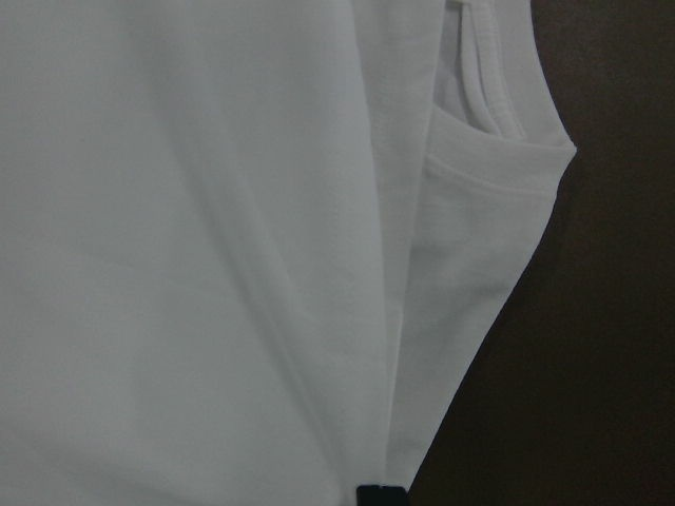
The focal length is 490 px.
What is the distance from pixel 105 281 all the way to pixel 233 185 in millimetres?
73

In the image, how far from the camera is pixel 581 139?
0.724 ft

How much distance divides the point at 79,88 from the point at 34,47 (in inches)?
1.23

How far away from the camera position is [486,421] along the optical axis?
0.210m

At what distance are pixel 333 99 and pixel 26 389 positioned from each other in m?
0.190

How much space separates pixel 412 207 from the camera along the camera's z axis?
0.722ft

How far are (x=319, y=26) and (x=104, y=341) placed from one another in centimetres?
17.5

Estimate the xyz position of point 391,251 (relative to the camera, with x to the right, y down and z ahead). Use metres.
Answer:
(0.024, 0.000, 0.218)

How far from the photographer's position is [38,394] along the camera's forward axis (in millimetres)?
217

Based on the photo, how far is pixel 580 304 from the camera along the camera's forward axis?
0.214 metres

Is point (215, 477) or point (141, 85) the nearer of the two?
point (215, 477)

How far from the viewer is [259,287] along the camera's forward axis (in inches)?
8.48

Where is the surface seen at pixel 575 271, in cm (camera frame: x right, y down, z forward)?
(10.4, 0.9, 21.5)

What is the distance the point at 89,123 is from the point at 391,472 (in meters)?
0.211

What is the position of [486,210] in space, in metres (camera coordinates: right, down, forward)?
(0.066, -0.019, 0.219)

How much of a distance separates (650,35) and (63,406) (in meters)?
0.315

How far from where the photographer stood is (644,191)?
0.712 feet

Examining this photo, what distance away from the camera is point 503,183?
0.718 feet

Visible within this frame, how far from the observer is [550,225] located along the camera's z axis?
218 millimetres
